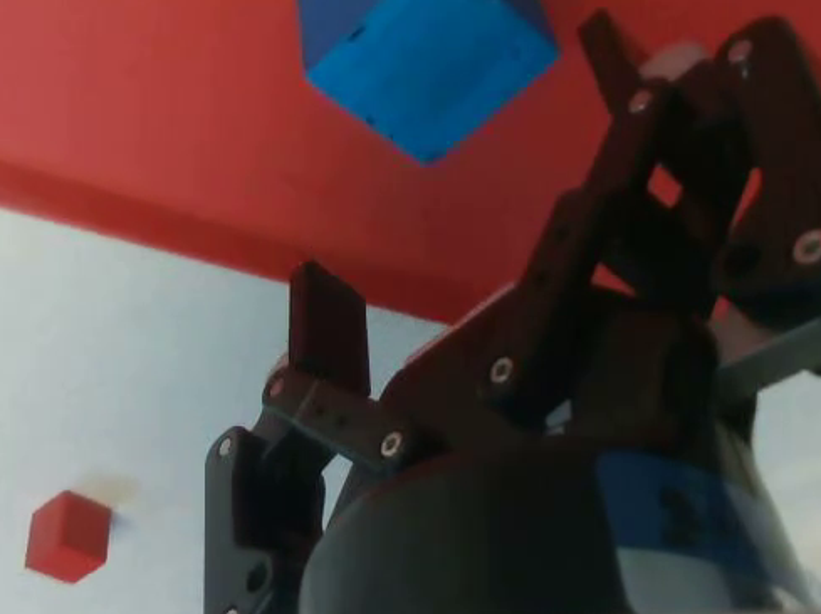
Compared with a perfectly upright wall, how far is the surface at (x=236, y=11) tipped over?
90 deg
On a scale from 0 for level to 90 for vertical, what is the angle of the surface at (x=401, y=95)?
1 deg
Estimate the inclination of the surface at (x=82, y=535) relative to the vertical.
0 deg
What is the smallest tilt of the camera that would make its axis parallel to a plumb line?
48 deg
